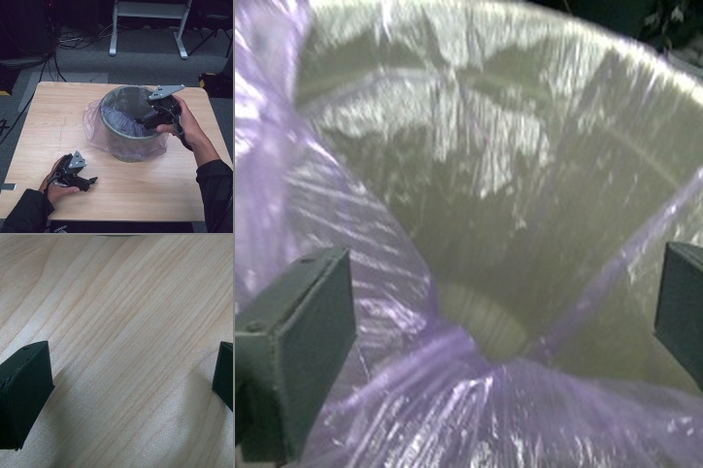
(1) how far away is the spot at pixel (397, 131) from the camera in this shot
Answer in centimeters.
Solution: 14.7
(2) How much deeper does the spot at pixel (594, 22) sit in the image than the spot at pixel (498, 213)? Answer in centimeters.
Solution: 132.8
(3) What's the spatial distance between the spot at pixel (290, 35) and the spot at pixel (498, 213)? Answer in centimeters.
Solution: 9.4
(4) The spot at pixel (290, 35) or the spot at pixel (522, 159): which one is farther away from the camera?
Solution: spot at pixel (522, 159)
